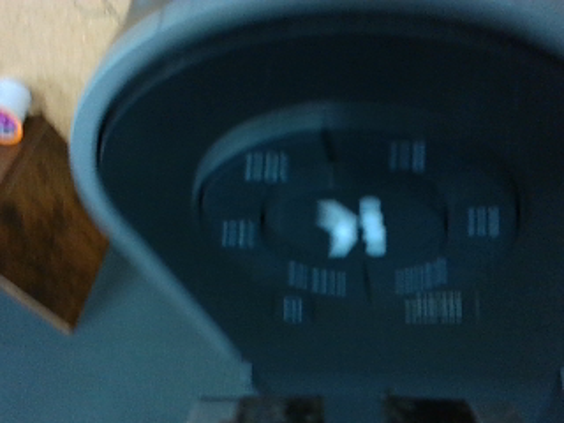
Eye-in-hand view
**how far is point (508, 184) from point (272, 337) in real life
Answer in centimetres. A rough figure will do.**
10

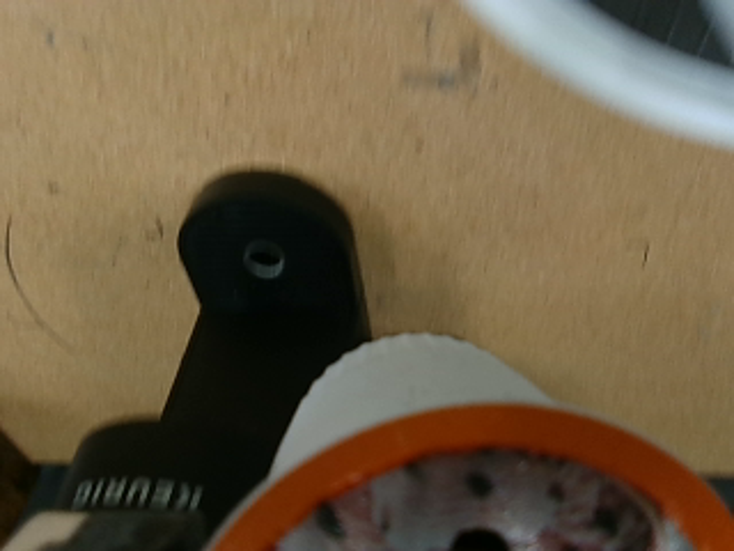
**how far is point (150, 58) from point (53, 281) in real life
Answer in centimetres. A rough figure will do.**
24

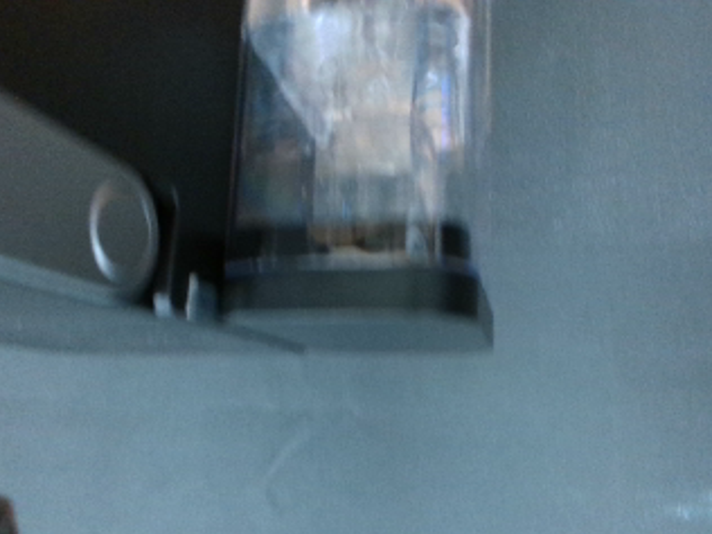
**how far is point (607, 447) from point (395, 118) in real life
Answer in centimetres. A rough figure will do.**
23

